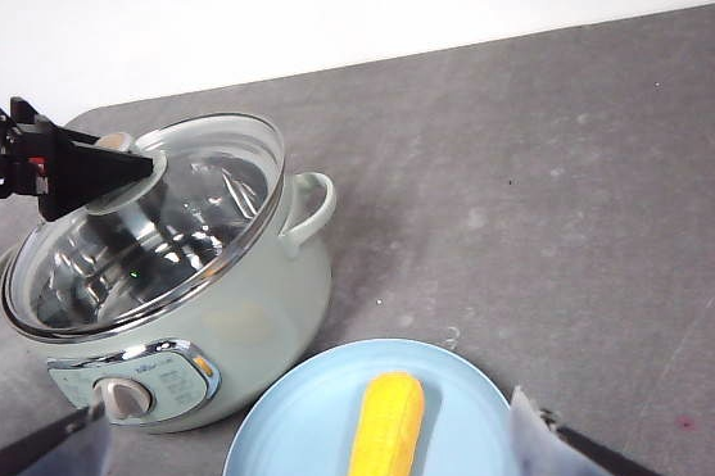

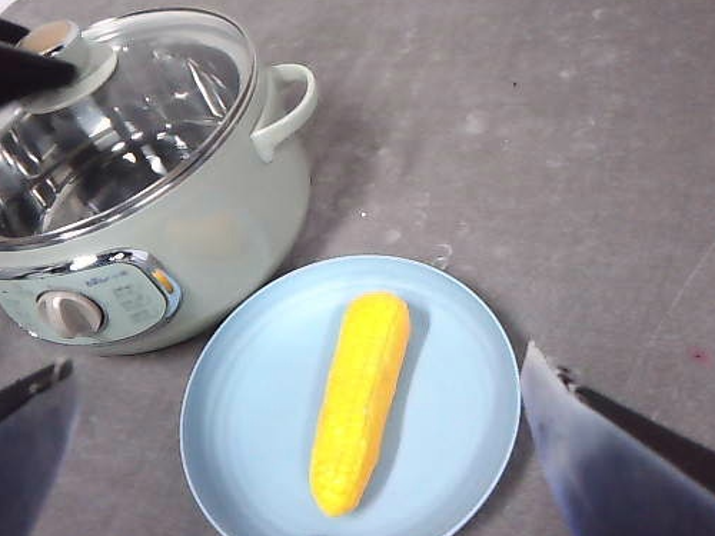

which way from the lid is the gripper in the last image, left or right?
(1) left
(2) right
(2)

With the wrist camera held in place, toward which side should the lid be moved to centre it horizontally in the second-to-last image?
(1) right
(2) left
(1)

